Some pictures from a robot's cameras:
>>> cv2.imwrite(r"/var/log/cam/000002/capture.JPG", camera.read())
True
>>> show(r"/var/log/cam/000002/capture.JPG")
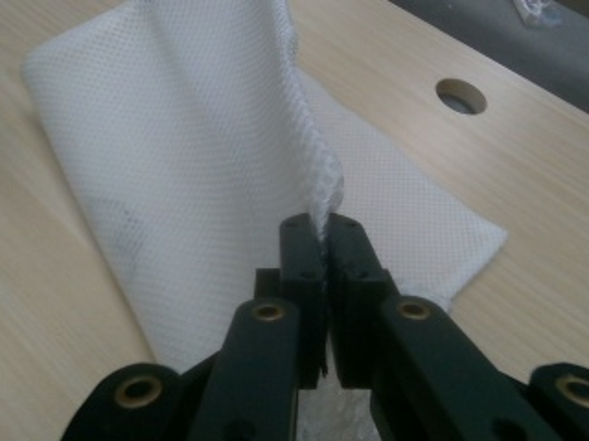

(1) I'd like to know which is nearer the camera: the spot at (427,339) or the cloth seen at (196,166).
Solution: The spot at (427,339).
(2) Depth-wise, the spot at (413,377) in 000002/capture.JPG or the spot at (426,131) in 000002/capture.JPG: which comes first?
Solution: The spot at (413,377) in 000002/capture.JPG.
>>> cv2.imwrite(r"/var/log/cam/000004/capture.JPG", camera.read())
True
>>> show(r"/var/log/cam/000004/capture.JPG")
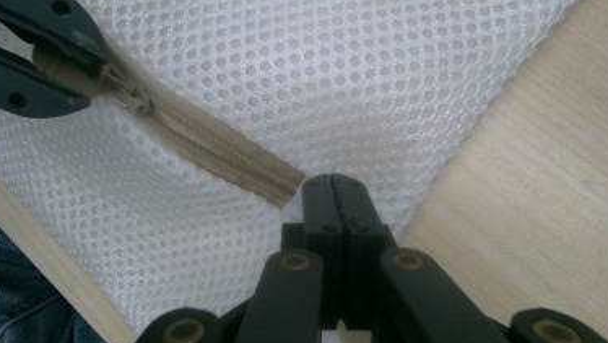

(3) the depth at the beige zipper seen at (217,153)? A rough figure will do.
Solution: About 112 mm.
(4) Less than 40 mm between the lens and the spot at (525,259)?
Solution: No.
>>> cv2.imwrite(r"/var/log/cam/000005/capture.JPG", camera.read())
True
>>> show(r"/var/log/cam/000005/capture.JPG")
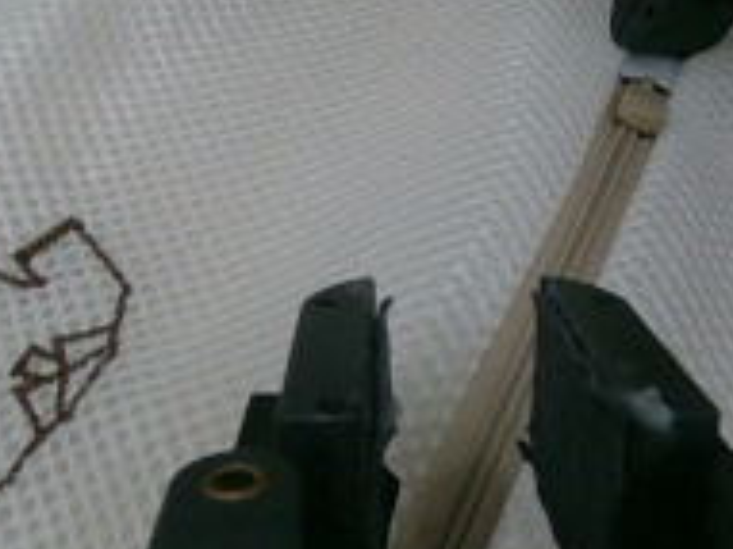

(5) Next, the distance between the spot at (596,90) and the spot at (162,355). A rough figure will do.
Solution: About 112 mm.
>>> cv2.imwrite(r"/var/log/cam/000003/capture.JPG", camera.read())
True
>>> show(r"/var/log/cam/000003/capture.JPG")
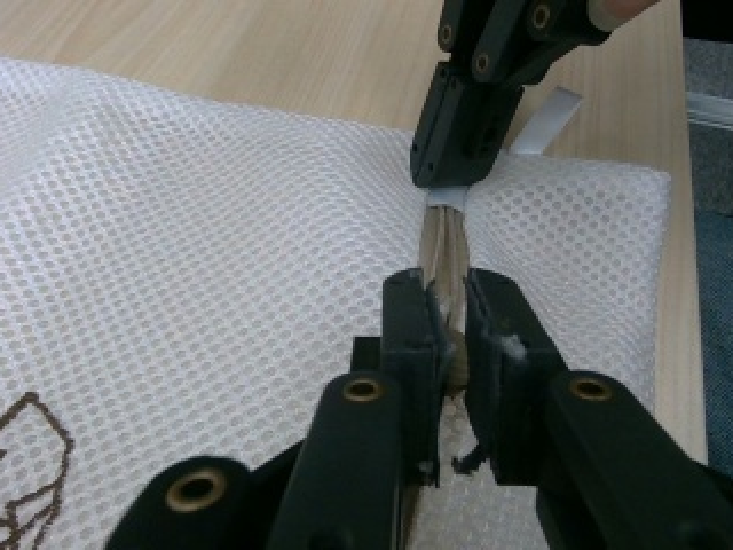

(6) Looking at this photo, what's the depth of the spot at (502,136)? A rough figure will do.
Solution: About 156 mm.
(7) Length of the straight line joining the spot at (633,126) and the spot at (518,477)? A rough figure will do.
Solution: About 169 mm.
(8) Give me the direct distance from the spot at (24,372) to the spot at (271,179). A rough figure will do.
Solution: About 93 mm.
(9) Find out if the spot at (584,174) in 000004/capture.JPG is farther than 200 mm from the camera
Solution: No.
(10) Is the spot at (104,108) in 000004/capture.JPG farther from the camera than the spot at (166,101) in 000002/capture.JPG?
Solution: No.
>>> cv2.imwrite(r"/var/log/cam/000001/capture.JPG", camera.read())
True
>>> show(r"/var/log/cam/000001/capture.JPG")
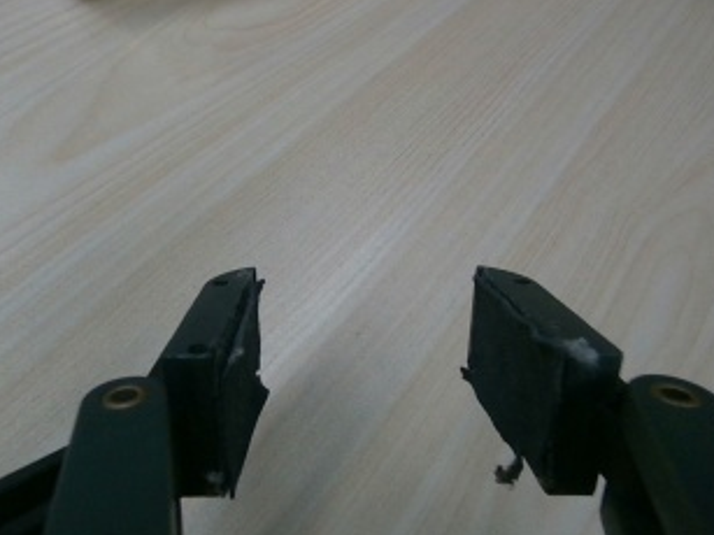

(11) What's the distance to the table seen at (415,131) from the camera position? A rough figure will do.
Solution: About 190 mm.
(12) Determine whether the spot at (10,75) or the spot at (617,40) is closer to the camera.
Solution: The spot at (10,75).
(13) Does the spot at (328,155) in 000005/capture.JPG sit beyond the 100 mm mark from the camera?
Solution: Yes.
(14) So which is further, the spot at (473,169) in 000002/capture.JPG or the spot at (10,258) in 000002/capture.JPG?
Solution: The spot at (473,169) in 000002/capture.JPG.
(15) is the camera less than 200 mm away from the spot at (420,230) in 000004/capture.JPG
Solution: Yes.
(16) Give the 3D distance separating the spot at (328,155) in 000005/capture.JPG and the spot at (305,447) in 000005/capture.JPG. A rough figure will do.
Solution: About 116 mm.
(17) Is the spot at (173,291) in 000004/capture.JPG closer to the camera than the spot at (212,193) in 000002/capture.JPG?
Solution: Yes.
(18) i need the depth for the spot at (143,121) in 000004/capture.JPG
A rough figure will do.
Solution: About 115 mm.
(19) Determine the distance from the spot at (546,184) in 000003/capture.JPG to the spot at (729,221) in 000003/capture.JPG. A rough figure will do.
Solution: About 146 mm.
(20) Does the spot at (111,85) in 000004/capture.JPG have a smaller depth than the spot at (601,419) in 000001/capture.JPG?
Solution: No.
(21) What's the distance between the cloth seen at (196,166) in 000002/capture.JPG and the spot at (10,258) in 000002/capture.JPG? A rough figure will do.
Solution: About 115 mm.
